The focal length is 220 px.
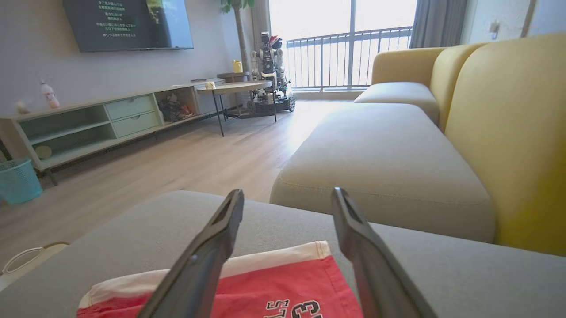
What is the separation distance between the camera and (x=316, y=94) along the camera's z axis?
3.756 metres

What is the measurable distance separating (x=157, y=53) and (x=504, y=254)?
2.960 m

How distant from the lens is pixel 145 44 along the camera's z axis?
82.93 inches

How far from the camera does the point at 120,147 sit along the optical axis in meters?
2.177

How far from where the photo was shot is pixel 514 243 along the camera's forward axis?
1.463ft

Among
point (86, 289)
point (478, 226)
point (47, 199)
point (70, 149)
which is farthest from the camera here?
point (70, 149)

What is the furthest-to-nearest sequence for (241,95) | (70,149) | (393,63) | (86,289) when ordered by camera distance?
1. (241,95)
2. (393,63)
3. (70,149)
4. (86,289)

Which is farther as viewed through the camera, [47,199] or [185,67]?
[185,67]

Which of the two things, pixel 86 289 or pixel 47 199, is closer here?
pixel 86 289

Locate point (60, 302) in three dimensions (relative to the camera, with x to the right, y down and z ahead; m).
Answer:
(-0.309, 0.176, 0.284)

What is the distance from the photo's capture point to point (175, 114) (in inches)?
93.92

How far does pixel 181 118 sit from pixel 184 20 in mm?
1157

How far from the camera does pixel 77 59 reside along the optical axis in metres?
1.699

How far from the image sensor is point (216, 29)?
293.0 centimetres

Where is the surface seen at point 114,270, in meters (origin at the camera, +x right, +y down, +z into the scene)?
(-0.259, 0.145, 0.326)

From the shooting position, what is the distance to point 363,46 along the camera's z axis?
10.964 feet

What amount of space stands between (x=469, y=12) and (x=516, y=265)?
327.5 centimetres

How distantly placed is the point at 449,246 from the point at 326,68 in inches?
155.20

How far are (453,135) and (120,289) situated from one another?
1.374 m

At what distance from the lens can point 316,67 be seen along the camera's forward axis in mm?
3770

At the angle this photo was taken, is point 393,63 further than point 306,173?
Yes

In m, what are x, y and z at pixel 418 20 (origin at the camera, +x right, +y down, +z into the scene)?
(1.765, -2.048, 2.755)

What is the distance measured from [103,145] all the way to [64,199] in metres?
0.541
